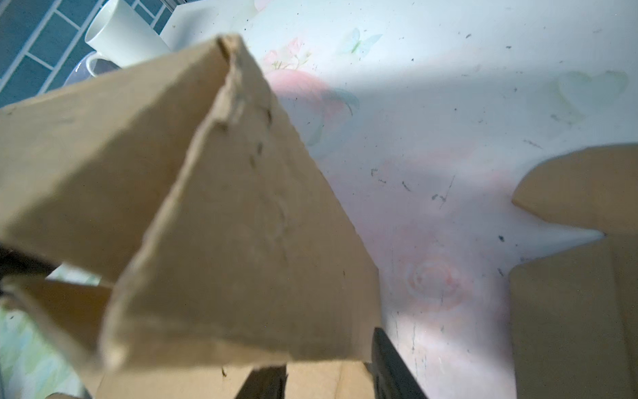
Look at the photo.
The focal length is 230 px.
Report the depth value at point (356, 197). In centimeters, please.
approximately 20.0 centimeters
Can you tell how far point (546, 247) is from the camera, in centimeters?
approximately 13.4 centimeters
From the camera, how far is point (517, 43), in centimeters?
approximately 18.5 centimeters
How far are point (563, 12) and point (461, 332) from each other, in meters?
approximately 0.237 meters
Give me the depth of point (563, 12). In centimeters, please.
approximately 17.7 centimeters
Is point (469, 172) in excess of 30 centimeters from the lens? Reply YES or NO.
NO
